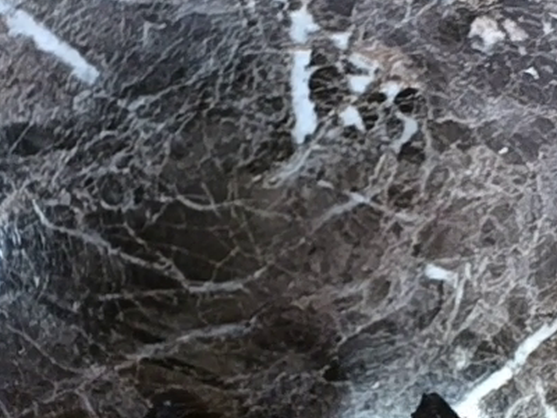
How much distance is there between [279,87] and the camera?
121 millimetres

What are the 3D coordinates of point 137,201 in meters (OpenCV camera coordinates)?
(-0.033, -0.001, 0.108)

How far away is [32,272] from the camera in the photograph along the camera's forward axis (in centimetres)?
10.0

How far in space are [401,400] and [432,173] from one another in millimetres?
63

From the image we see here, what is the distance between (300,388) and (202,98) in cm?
7.5

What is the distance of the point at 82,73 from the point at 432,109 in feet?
0.317

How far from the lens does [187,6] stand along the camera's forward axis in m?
0.117

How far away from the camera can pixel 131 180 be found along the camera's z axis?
10.8cm

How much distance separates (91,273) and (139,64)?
52 mm

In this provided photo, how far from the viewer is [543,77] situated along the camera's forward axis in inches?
5.82

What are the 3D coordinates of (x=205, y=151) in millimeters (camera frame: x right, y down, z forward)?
(-18, -14, 114)

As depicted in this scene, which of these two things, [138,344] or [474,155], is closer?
[138,344]

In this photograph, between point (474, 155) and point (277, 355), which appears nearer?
point (277, 355)

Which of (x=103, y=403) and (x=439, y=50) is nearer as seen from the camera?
(x=103, y=403)

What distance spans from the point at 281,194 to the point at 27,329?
6.9cm

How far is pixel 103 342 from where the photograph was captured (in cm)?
10.2

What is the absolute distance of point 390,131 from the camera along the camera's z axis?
0.419 ft

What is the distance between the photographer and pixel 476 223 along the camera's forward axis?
0.131 m

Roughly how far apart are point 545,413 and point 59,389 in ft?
0.470

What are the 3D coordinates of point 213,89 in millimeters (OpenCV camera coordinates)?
(-16, -30, 116)

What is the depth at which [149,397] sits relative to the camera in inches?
4.06
